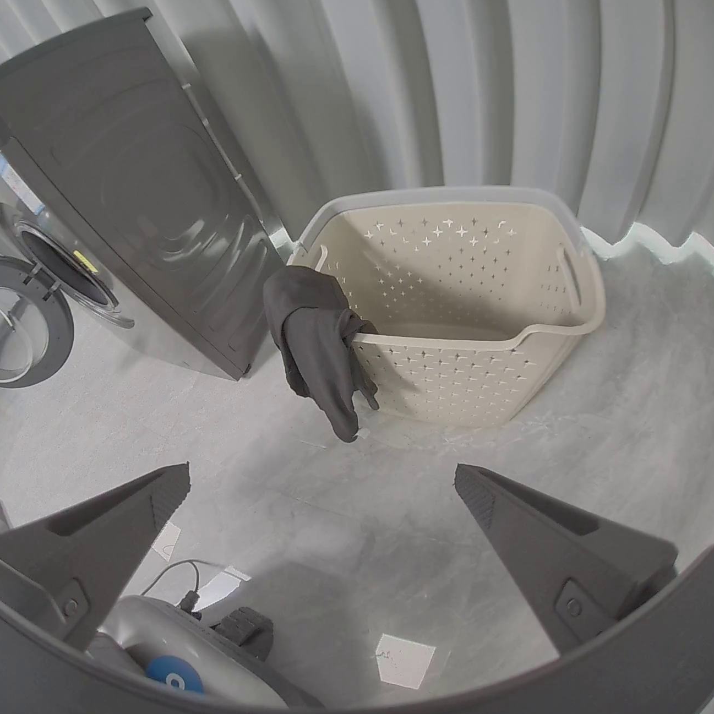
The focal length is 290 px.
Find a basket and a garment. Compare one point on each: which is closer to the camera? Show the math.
Basket: pixel (478, 287), depth ≈ 49.9 cm
Garment: pixel (313, 325), depth ≈ 31.9 cm
Depths: 31.9 < 49.9
Closer: garment
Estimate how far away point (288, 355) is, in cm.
39.2
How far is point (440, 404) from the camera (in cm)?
42.9
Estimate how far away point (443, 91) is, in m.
0.504
